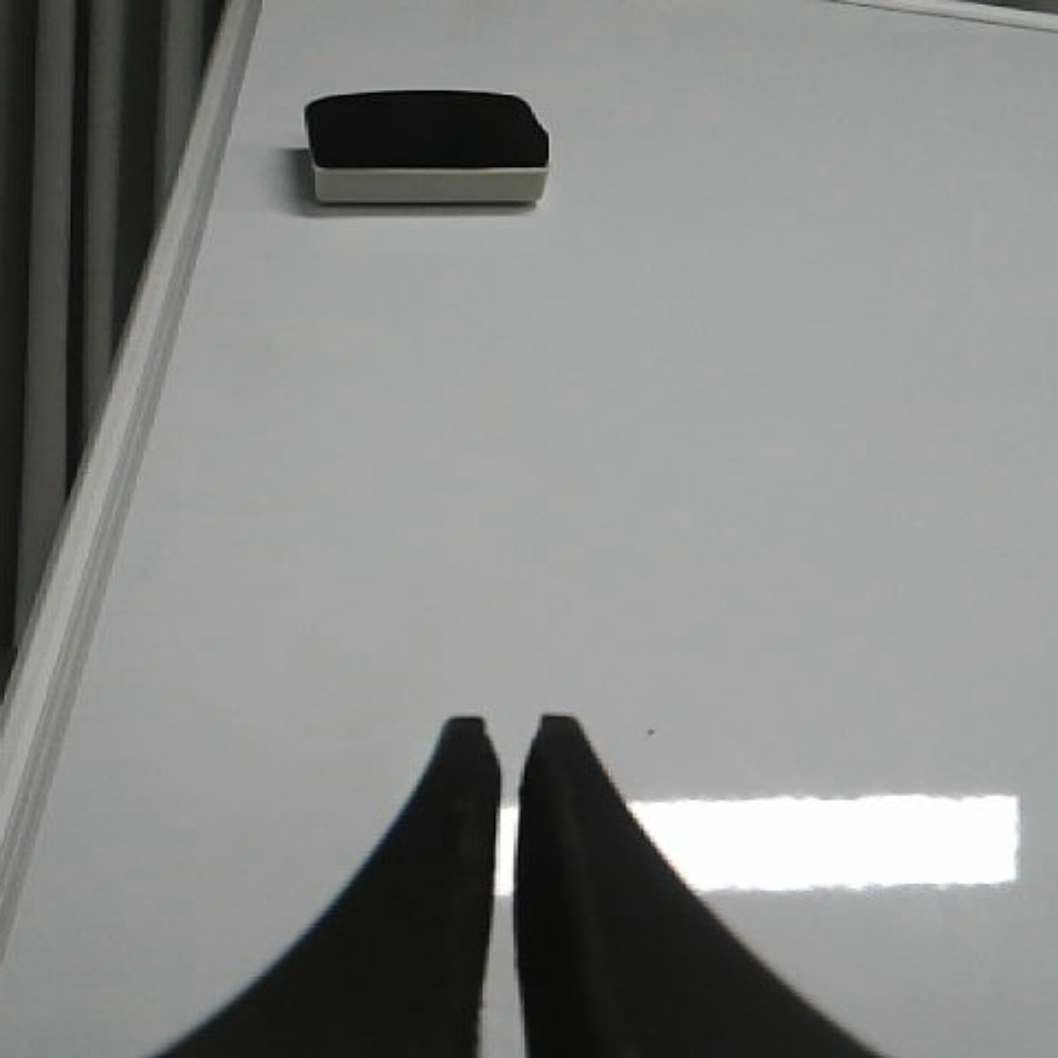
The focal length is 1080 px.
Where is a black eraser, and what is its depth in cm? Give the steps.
Pixel: (426, 148)
Endpoints: (309, 148), (549, 148)
Size in the image = 549 - 309 = 240 px
Actual size ≈ 10.7 cm
Depth = focal length · actual size / size in the image = 1080 · 10.7 / 240 = 48.1 cm
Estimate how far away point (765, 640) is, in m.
0.376
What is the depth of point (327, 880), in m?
0.313
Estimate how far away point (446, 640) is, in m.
0.362
